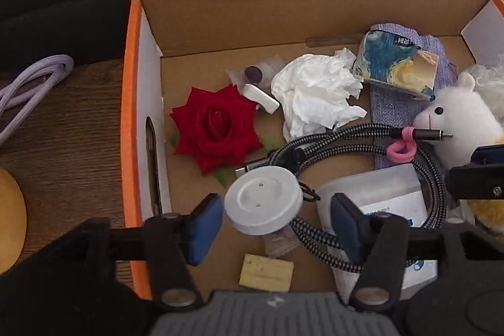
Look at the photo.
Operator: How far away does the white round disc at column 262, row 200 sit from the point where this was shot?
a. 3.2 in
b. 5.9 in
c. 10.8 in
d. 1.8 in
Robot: b
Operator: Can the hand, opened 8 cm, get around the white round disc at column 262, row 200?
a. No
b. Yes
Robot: b
